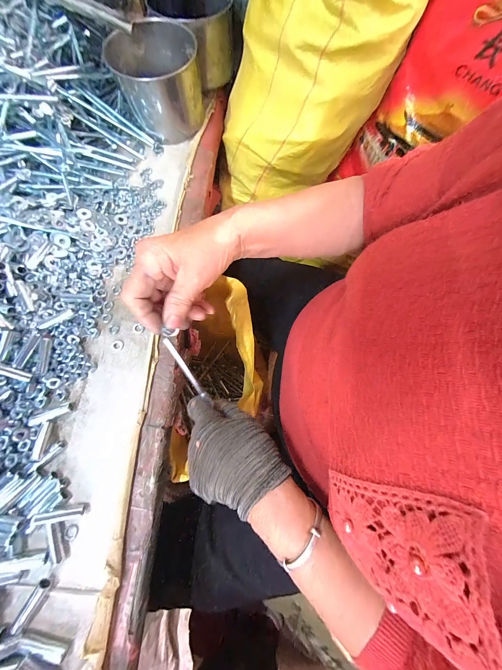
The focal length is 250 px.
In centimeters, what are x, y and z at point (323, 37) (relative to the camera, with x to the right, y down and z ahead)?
(9.6, -39.1, 33.0)

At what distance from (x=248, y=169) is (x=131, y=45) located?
236 mm

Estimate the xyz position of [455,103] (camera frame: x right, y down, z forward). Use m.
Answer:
(0.281, -0.317, 0.344)

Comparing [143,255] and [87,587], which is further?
[87,587]

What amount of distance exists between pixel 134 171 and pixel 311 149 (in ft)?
0.98

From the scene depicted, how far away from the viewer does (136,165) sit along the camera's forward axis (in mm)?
409

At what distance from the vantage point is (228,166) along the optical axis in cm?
50.5

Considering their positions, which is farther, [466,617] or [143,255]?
[143,255]

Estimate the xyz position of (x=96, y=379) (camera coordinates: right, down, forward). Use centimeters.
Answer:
(-19.3, 5.6, 31.4)

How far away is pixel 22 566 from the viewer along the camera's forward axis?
24.7 cm

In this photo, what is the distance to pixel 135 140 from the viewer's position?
41.8 centimetres

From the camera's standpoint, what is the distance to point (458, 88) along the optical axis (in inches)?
13.38

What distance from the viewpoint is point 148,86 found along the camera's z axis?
35.7 cm

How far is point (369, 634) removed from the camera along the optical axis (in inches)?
7.88

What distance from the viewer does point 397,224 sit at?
25.6 cm

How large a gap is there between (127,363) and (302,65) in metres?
0.48

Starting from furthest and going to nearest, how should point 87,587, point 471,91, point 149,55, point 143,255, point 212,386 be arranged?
point 212,386
point 149,55
point 471,91
point 87,587
point 143,255

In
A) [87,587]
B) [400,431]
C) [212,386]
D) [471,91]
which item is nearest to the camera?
[400,431]

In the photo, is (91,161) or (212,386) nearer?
(91,161)

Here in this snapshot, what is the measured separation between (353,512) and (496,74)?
52.3 cm

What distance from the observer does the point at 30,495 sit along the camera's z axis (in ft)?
0.88

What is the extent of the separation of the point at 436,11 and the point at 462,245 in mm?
430

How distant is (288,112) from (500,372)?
0.48 meters
